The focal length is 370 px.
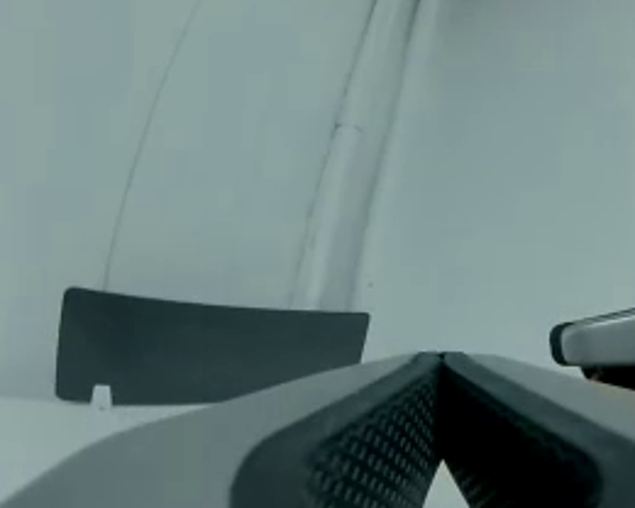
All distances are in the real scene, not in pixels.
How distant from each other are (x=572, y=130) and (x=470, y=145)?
372 mm

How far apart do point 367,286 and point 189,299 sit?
1.794 ft

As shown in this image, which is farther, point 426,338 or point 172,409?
point 426,338

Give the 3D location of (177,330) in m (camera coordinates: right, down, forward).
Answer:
(-0.315, 0.174, 0.864)

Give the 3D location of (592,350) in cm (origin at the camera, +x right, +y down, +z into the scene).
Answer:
(13.9, 5.8, 15.9)

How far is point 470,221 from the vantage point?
1150mm

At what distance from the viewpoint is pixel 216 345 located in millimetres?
923

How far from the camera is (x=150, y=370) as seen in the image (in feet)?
2.767

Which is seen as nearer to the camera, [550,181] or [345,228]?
[550,181]

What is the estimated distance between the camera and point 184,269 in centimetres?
98.3

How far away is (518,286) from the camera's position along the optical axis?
1.012 metres

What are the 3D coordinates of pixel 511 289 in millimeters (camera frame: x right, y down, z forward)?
(578, 127, 1026)

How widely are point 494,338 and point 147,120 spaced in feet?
3.664

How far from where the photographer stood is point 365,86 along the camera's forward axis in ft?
3.668

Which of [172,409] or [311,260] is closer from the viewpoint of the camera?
[172,409]

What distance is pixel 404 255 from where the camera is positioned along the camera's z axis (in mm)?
1297

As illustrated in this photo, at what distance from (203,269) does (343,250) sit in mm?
439

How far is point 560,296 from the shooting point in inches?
36.21

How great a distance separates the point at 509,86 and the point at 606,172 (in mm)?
495

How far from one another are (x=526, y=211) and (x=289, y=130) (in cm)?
77.8

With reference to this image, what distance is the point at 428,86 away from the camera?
4.364 feet
